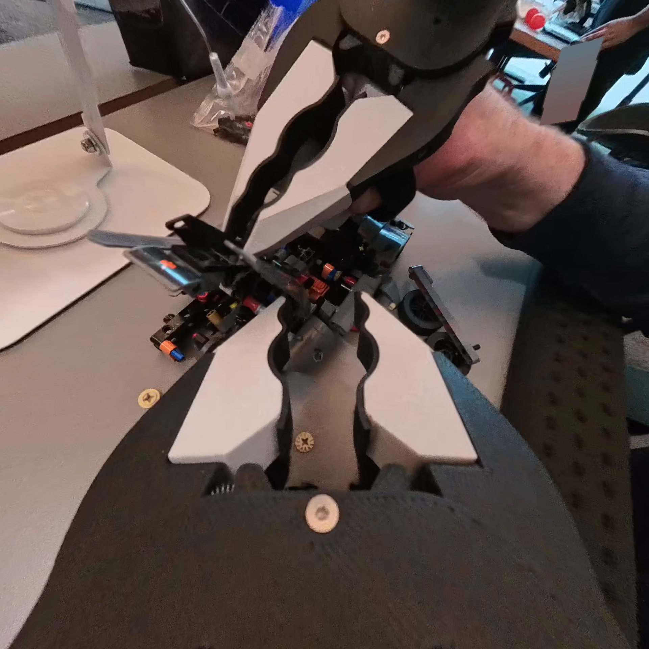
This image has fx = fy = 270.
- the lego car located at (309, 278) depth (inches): 7
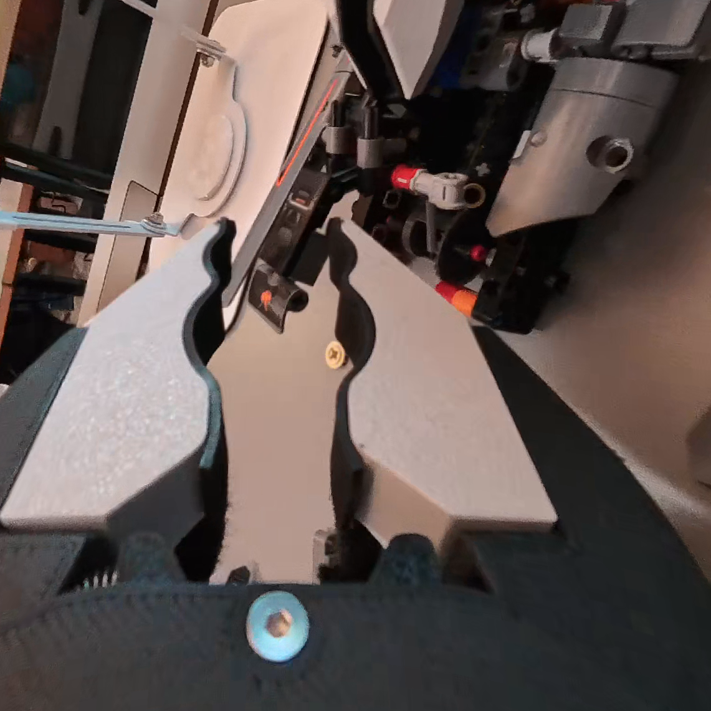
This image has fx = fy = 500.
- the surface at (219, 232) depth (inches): 5
